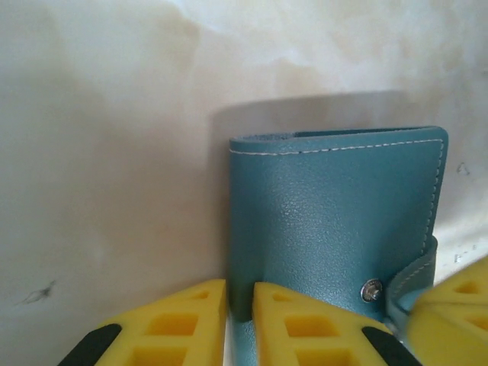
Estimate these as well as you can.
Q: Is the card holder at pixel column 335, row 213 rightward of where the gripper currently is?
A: Yes
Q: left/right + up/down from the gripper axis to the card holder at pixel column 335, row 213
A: It's 0.028 m to the right and 0.025 m up.
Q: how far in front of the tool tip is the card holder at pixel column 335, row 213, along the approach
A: That'd be 0.008 m.
